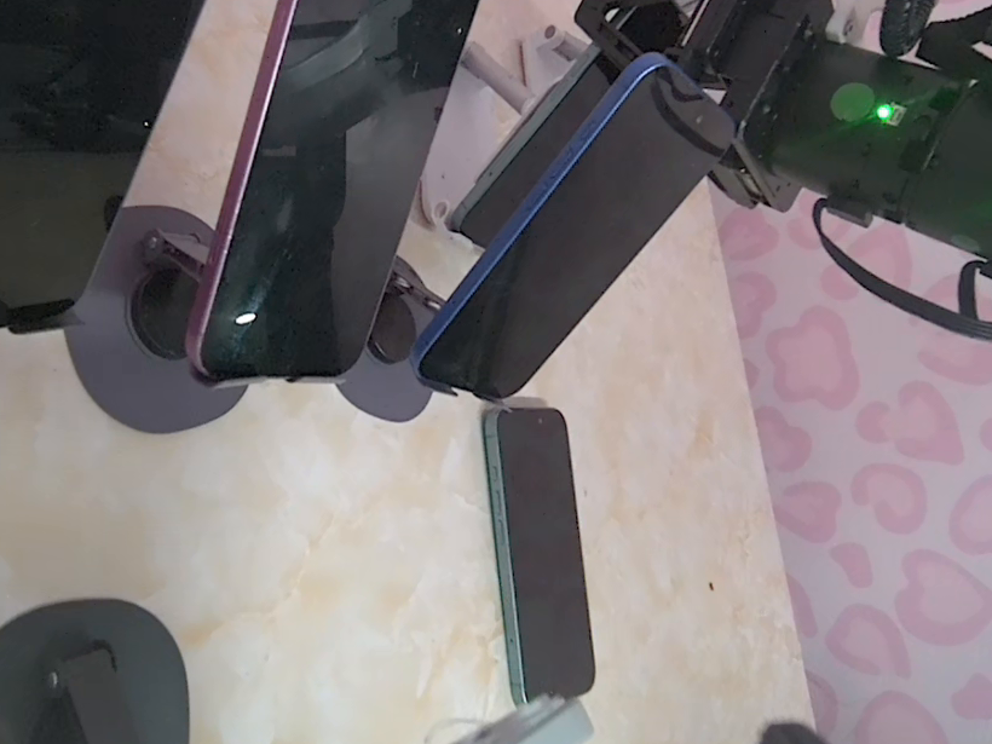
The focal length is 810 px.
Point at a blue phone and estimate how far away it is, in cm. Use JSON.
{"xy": [650, 142], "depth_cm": 30.1}
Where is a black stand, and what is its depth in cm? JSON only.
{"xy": [78, 676], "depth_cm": 24.4}
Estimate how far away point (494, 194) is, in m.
0.419
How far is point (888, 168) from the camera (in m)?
0.310
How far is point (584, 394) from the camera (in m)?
0.530
